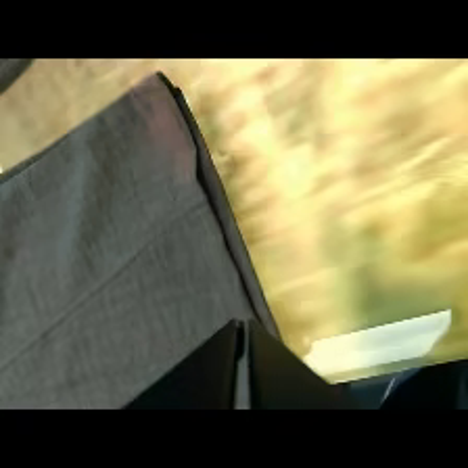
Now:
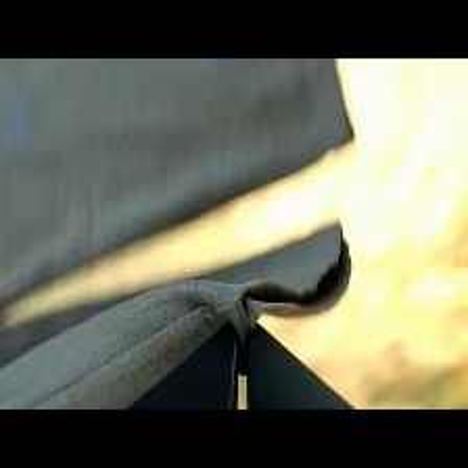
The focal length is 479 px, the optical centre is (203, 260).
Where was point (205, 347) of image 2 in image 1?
on the gripper
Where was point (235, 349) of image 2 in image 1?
on the gripper
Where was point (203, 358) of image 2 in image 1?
on the gripper
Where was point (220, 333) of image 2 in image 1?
on the gripper
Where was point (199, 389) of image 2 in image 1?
on the gripper
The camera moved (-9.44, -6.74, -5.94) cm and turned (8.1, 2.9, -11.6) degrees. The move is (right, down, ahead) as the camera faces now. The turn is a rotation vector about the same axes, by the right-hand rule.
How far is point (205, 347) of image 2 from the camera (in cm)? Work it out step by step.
Same point in image 1: it moves with the camera, so can't triangulate
Depth ≈ 13.8 cm
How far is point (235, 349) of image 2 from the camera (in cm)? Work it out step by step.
Same point in image 1: it moves with the camera, so can't triangulate
Depth ≈ 13.8 cm
